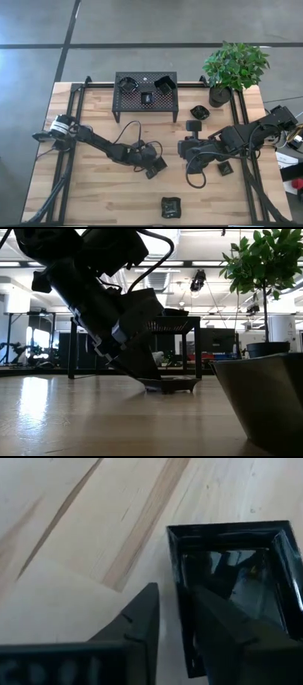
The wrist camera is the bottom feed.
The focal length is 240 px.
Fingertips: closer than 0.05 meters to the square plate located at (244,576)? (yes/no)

yes

